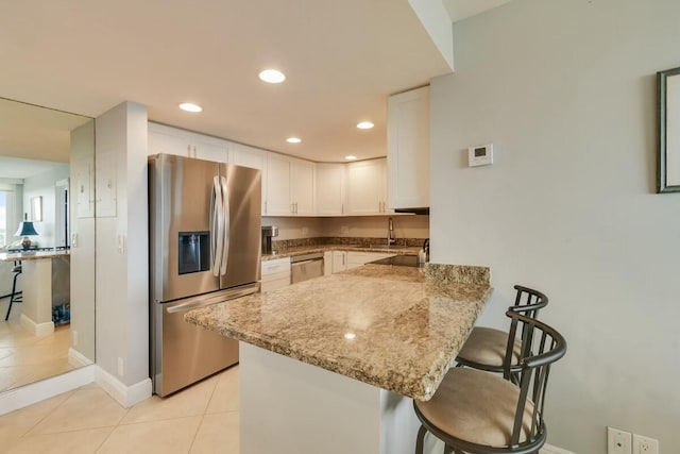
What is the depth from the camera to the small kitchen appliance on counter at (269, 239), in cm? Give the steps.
Opposite edges: (269, 225), (269, 254)
True span parallel to the image plane ≈ 38.3 cm
Apparent span = 254 − 225 = 29 px
Focal length ≈ 290 px
Depth = focal length × true span ÷ apparent span = 290 × 38.3 ÷ 29 = 383.0 cm
